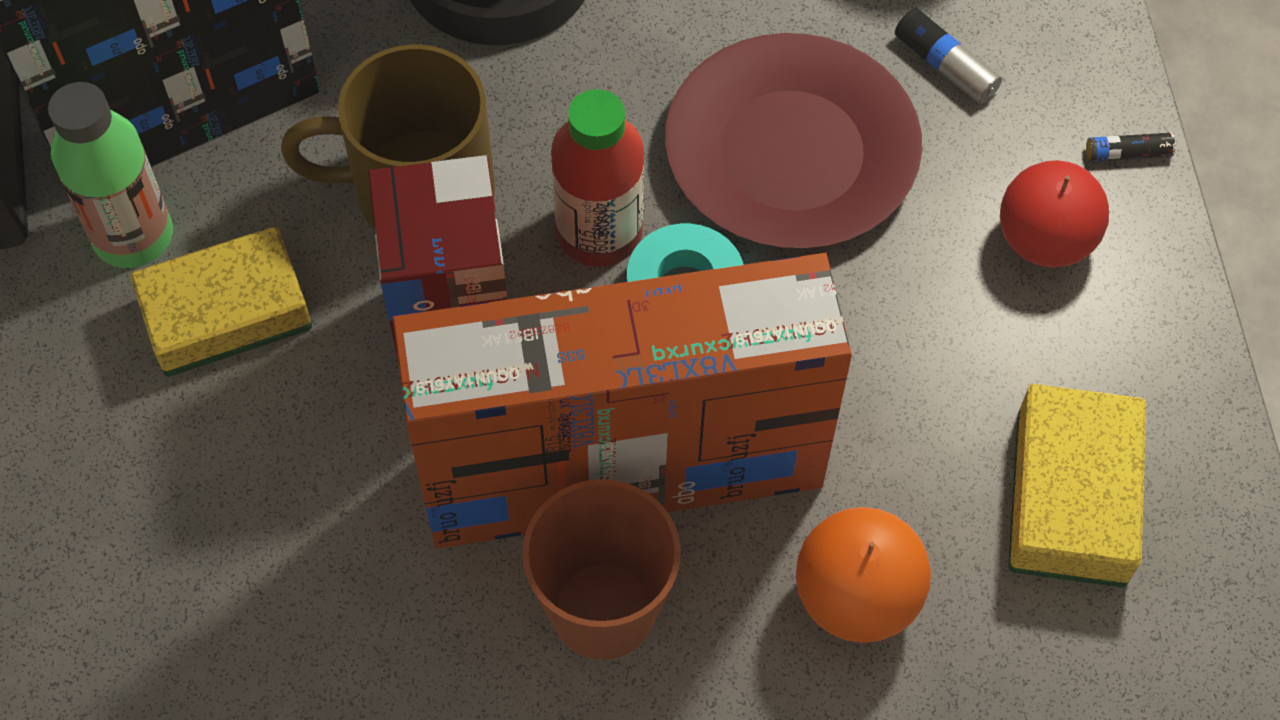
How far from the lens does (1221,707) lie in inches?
39.93

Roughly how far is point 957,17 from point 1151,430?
0.295 meters

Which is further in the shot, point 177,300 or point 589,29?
point 589,29

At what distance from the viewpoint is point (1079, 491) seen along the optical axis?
3.385 ft

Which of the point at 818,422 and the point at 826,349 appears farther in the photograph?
the point at 818,422

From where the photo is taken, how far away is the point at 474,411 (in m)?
0.915

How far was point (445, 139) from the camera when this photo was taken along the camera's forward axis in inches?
45.97

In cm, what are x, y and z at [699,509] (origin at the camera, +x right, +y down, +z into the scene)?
(3.2, 8.1, 106.3)

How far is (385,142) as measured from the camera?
3.819 feet

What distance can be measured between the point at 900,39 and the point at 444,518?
42.3cm

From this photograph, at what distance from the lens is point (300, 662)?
1.022m

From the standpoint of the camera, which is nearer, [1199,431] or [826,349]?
[826,349]

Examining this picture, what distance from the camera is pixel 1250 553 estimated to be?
3.457 feet

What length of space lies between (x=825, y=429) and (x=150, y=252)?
40.7 cm

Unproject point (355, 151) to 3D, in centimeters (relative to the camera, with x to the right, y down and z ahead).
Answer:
(-15.5, -11.4, 107.3)

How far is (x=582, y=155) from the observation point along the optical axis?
3.444 feet

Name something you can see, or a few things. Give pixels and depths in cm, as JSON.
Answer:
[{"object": "sponge", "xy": [1078, 486], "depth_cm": 103.3}, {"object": "bottle", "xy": [598, 181], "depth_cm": 105.7}]

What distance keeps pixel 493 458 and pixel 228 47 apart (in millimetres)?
313
